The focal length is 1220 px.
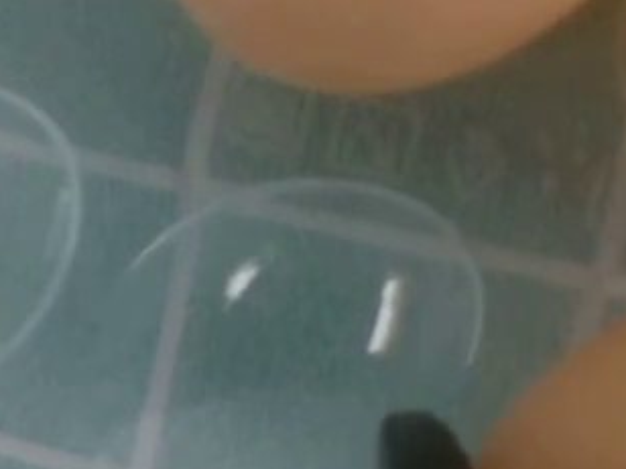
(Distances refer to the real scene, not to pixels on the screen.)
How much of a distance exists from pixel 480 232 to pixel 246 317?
3.0 cm

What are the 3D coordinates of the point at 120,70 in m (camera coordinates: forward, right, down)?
(0.148, -0.023, -0.020)

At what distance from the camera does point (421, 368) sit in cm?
14.6

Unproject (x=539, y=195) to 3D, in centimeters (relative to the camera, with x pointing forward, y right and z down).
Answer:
(14.0, 2.5, -0.4)

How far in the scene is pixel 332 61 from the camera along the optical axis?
4.60 inches

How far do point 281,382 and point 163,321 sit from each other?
16 mm

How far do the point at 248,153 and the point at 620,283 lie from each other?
0.148 ft

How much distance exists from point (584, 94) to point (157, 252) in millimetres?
53

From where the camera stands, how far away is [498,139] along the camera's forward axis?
0.140 metres

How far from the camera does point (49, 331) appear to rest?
0.155m

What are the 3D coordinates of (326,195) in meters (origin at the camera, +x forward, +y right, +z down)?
(0.145, 0.002, -0.005)

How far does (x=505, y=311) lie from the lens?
0.469 ft

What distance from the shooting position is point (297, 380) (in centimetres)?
14.9

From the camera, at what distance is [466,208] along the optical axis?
0.466ft

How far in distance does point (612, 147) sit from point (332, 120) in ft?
0.103

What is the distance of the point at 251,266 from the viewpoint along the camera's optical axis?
148 millimetres

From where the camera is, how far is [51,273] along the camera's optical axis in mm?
153
